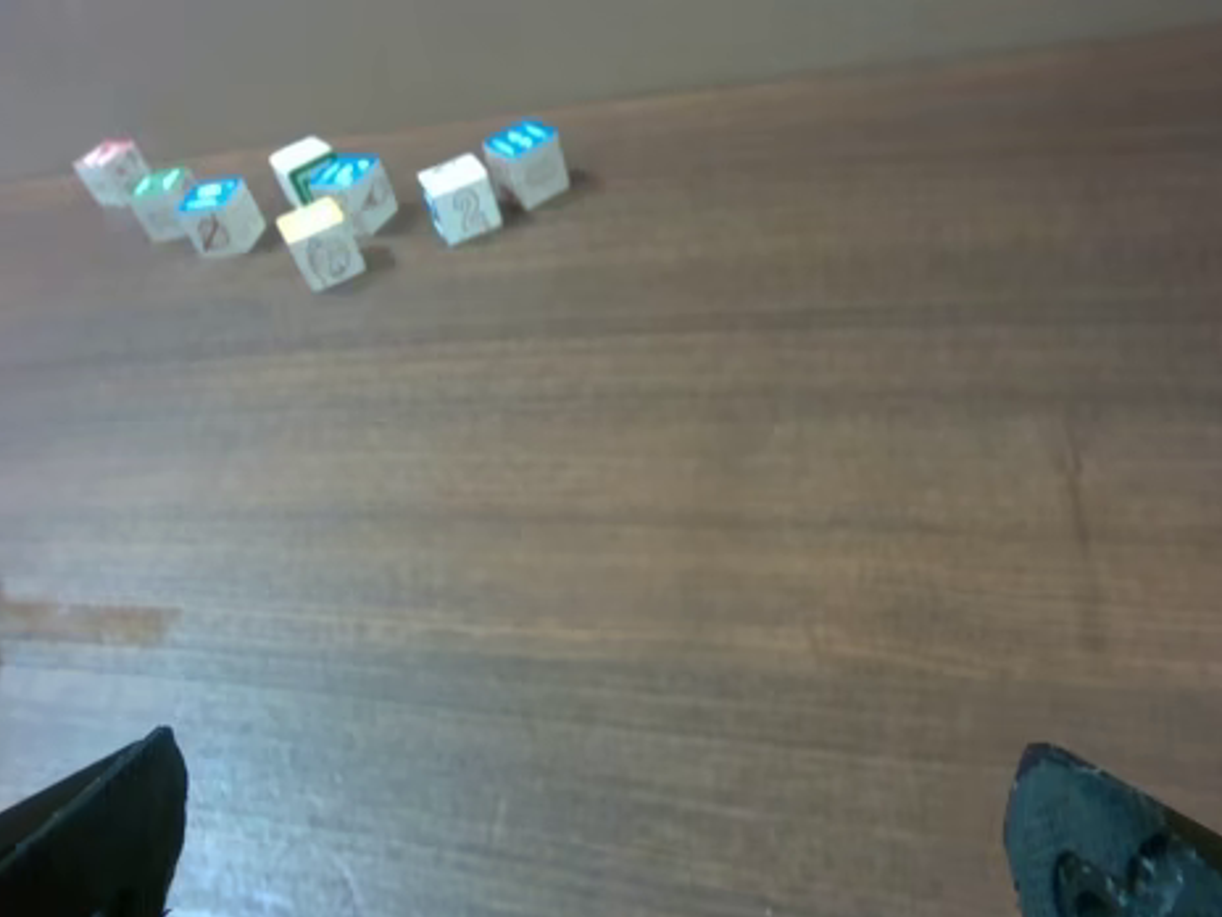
Measured across, the blue-faced cube at (222, 220) comes to 4 cm.
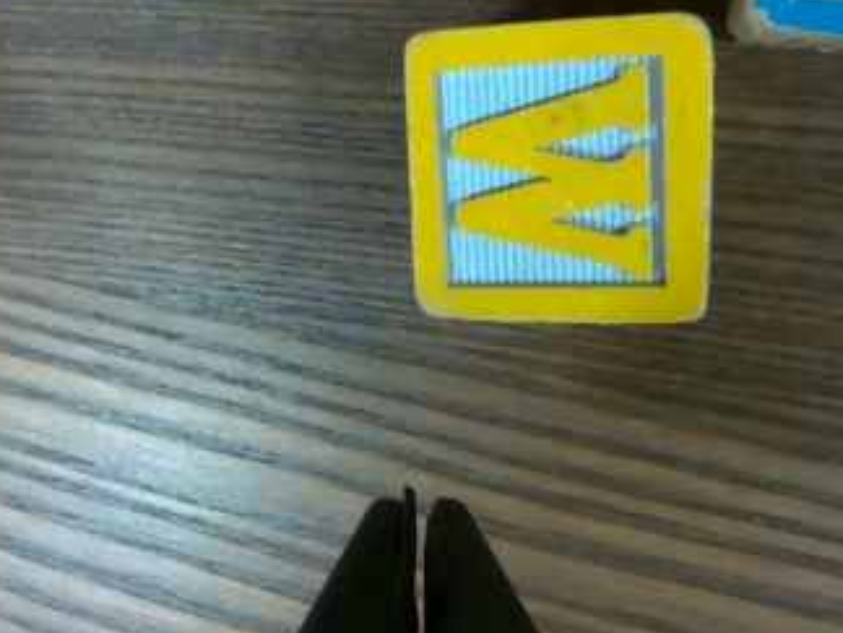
Measured across, the yellow-faced cube comes to 3 cm.
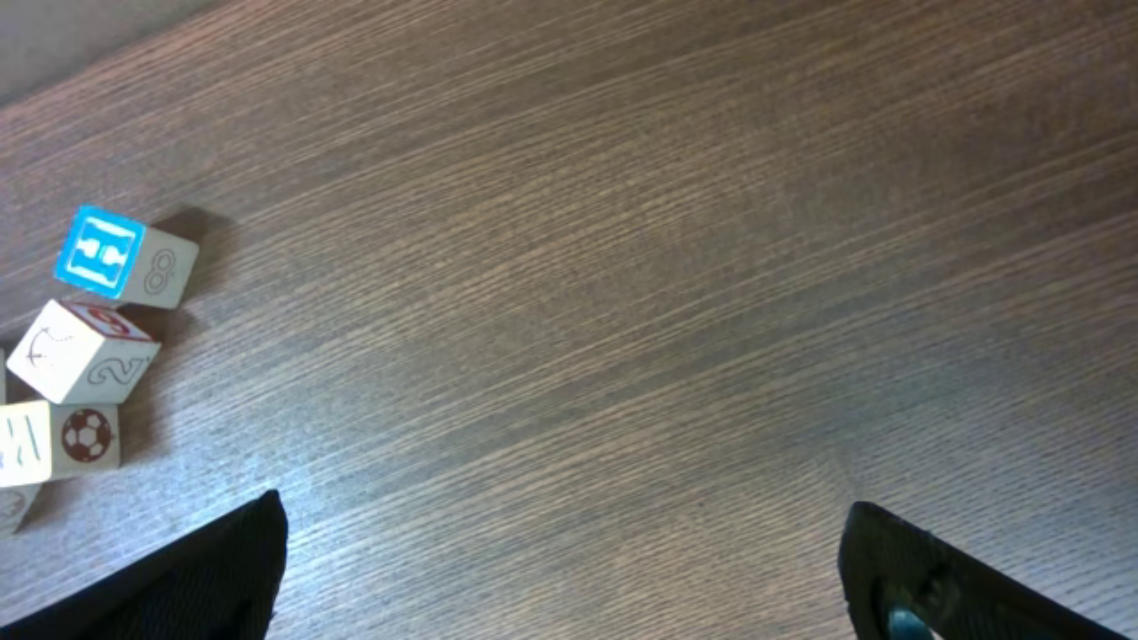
Measured across, the cube at (125, 260) comes to 3 cm.
